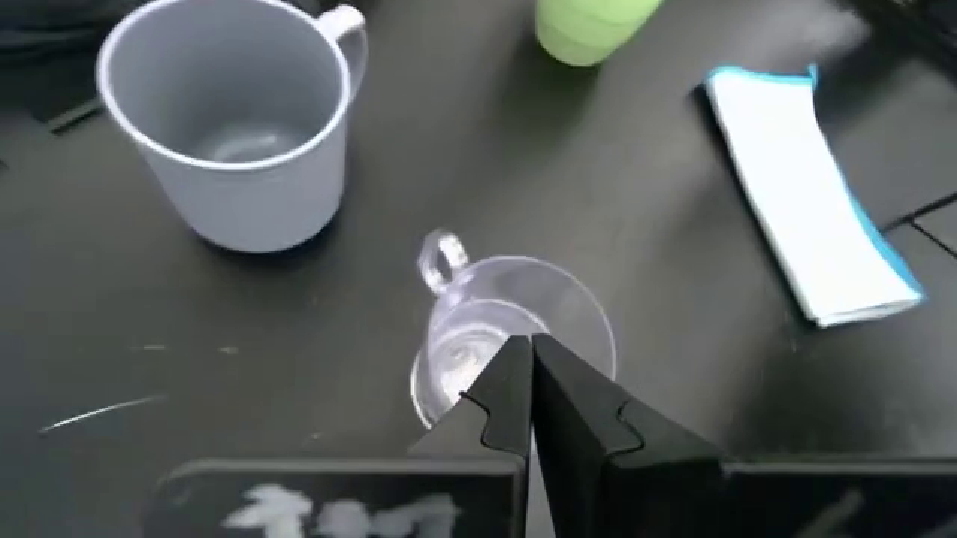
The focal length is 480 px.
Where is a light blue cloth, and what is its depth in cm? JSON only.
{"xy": [848, 275], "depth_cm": 34.9}
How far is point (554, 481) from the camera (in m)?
0.082
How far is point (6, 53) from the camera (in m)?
0.285
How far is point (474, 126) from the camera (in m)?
0.343
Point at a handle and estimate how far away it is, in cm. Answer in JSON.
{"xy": [440, 245], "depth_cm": 29.5}
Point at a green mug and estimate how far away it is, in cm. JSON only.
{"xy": [583, 27], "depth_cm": 32.8}
